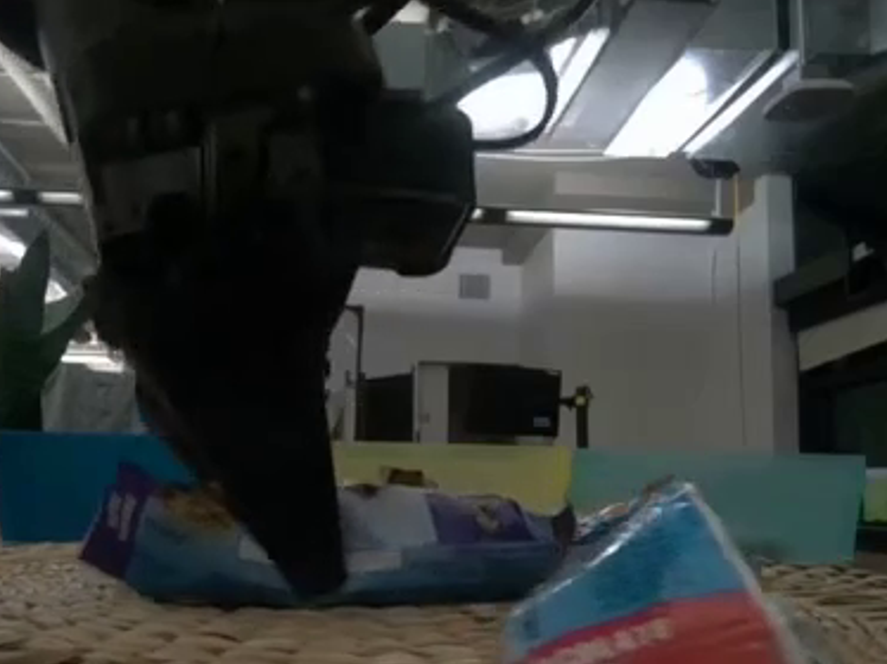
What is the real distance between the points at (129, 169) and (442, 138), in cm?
9.6
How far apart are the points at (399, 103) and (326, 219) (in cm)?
8.8
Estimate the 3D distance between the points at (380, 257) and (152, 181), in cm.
8.2
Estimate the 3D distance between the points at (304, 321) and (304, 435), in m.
0.028
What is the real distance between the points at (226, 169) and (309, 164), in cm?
5.3
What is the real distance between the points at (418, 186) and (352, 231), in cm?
3.1
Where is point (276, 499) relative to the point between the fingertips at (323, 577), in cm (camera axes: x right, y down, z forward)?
-1.1, -2.1, -1.2
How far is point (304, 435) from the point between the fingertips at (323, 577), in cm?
3.8
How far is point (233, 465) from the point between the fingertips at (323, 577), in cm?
3.9
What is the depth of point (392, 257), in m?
0.251
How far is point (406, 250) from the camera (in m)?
0.247
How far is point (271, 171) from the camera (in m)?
0.205
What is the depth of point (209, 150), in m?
0.155
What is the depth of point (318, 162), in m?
0.203
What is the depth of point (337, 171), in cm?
21.0
